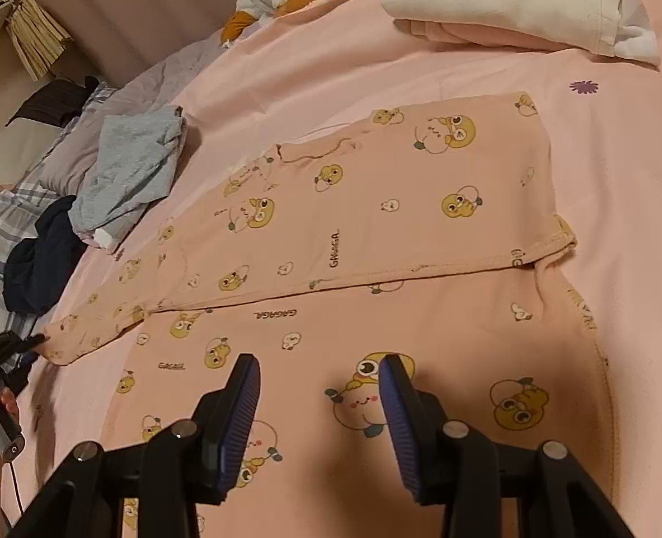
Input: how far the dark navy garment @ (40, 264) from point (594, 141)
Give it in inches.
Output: Approximately 33.3in
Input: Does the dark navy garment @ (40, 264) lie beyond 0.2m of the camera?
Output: Yep
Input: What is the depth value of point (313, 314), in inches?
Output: Approximately 8.1in
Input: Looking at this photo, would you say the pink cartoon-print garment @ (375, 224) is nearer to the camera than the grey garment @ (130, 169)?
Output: Yep
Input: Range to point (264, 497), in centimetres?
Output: Approximately 14.8cm
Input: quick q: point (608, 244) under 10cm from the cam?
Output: Nope
